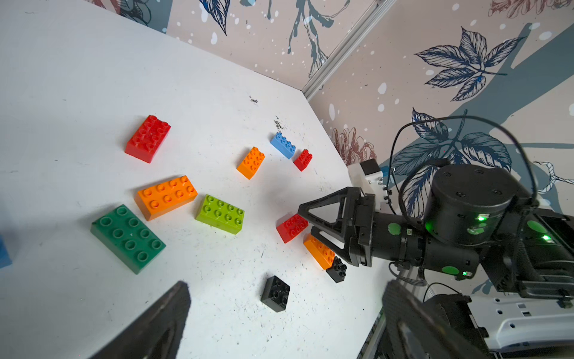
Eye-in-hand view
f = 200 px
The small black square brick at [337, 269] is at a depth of 38 centimeters.
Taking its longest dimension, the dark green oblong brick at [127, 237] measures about 6 centimeters.
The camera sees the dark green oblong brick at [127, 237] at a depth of 21 centimeters.
